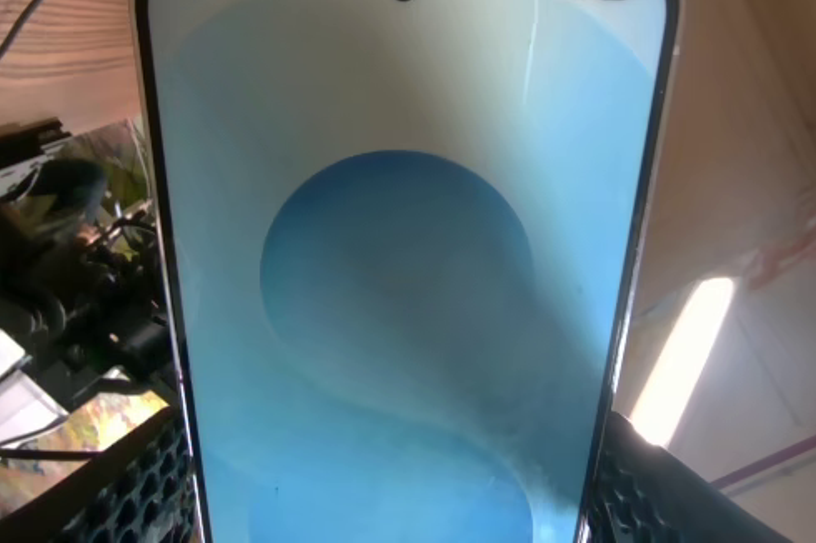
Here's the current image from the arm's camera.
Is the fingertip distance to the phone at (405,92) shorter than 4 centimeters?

no

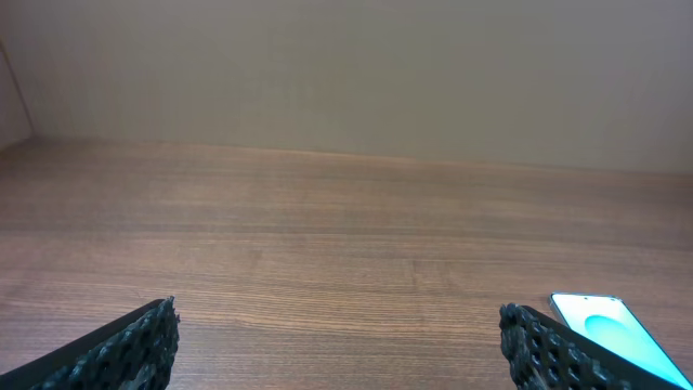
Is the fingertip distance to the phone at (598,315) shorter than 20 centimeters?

no

